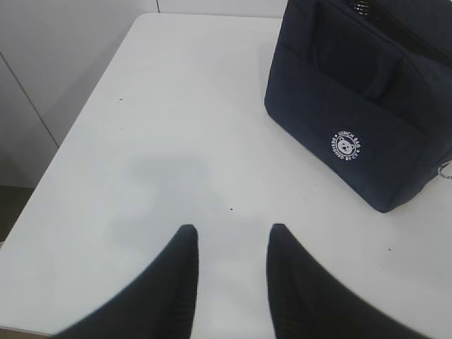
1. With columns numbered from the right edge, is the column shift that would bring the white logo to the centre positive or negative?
positive
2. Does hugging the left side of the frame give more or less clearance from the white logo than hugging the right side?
more
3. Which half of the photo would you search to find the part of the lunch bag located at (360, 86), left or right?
right
